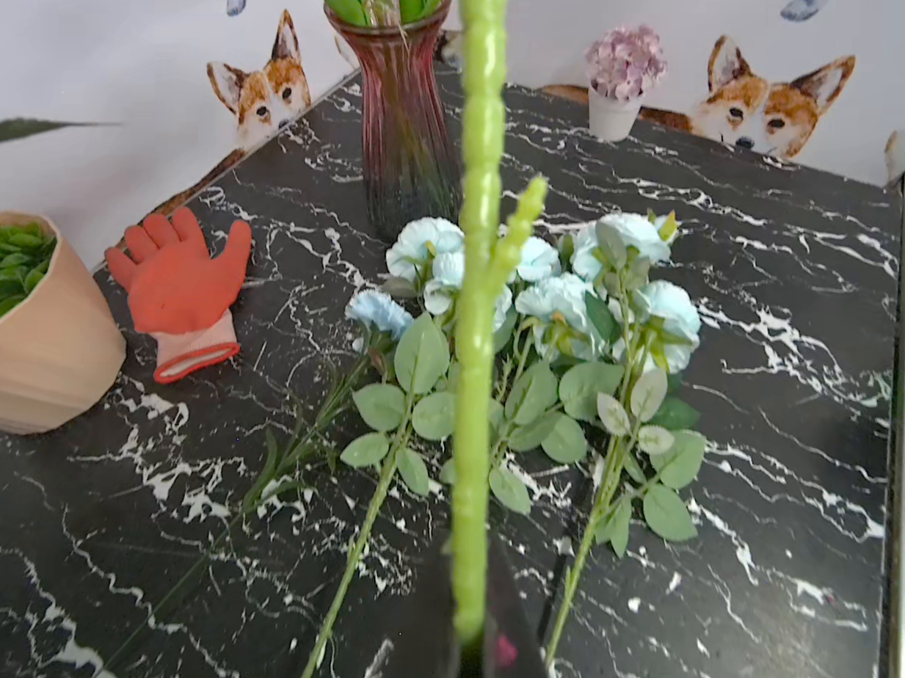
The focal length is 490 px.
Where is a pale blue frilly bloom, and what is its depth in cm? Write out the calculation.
Position in the image: (554, 299)
Endpoints: (549, 276), (563, 352)
Span in the image = sqrt((563 - 549)^2 + (352 - 276)^2) = 77 px
True span: about 6.3 cm
Depth = focal length * true span / span in the image = 490 * 6.3 / 77 = 40.1 cm
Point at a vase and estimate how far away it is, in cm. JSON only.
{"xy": [412, 168], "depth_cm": 44.6}
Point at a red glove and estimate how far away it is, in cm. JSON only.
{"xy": [183, 287], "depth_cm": 45.7}
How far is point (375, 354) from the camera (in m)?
0.377
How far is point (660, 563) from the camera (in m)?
0.328
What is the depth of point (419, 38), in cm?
37.1
